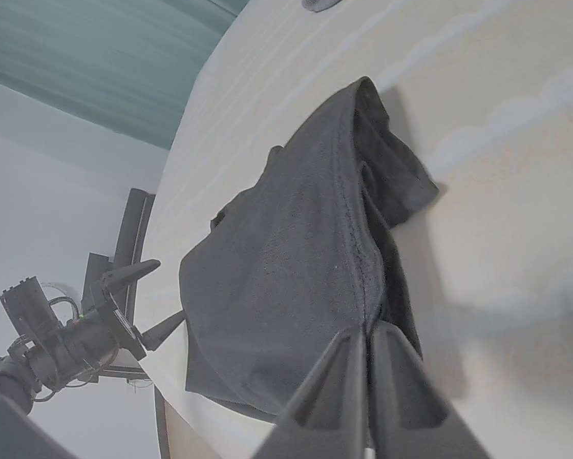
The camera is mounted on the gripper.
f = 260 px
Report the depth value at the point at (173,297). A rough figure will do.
49 centimeters

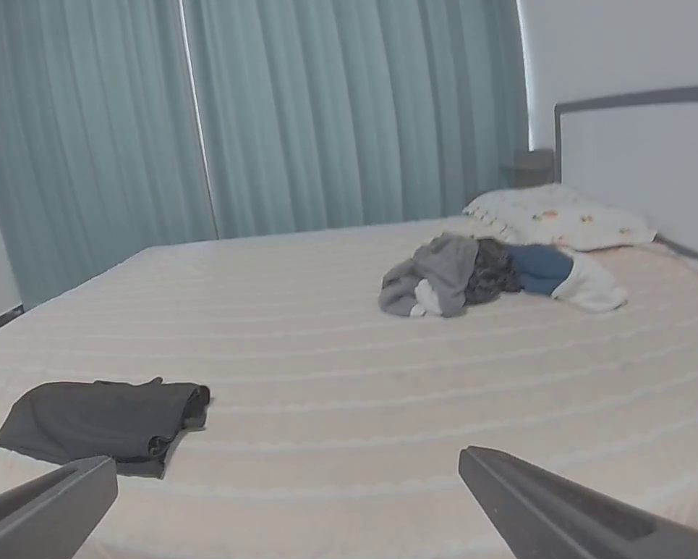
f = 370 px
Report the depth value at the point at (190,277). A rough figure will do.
116 centimeters

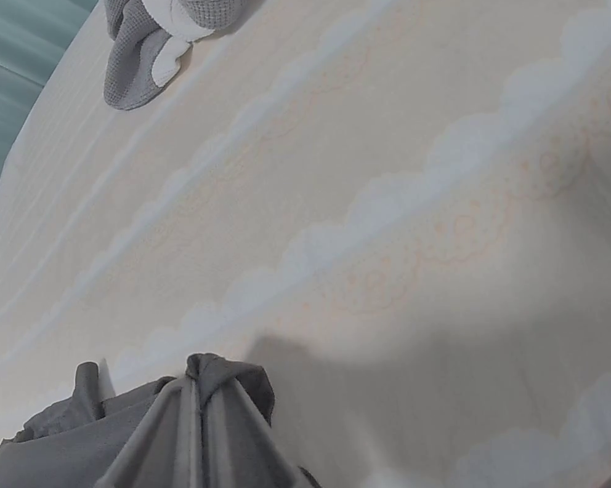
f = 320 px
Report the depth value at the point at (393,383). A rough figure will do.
9 centimeters

